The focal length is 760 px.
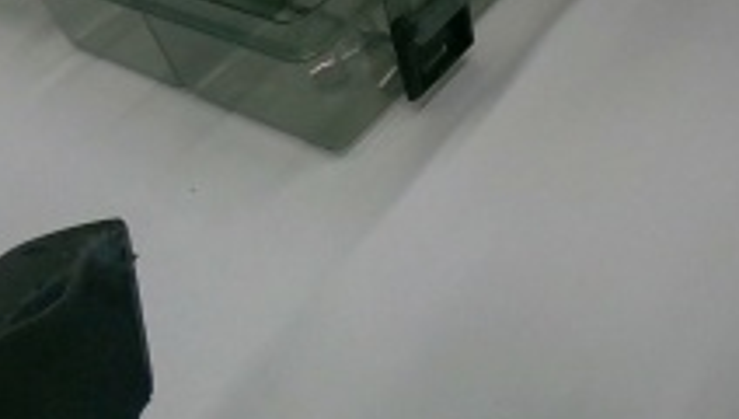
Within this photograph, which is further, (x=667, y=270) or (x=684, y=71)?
(x=684, y=71)

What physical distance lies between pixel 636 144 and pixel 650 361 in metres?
0.062

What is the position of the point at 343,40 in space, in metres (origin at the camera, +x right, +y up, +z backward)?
(-0.006, 0.040, -0.186)

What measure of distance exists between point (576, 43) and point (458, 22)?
1.39 inches

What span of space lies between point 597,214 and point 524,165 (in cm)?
2.5

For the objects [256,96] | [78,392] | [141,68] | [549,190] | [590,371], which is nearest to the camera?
[78,392]

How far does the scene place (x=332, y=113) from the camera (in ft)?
0.644

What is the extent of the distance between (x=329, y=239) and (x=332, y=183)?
19mm

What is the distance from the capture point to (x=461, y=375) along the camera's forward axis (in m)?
0.152

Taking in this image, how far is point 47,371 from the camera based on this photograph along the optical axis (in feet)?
0.246

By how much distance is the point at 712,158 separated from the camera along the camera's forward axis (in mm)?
175

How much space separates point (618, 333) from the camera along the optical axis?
150 millimetres

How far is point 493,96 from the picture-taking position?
0.684ft

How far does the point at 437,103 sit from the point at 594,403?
100 mm

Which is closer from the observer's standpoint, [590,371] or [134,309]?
[134,309]

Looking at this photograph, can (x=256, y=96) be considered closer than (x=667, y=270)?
No

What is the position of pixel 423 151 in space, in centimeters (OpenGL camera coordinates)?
(1.5, 1.5, -20.0)

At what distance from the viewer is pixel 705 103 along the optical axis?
18.8 cm

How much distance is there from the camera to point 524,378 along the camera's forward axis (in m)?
0.148

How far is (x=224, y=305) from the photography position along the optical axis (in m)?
0.181

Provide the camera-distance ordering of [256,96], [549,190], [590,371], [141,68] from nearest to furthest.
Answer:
[590,371] < [549,190] < [256,96] < [141,68]

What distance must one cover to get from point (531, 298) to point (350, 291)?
4.2 centimetres

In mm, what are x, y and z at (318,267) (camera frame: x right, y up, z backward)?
(-12, -14, -182)
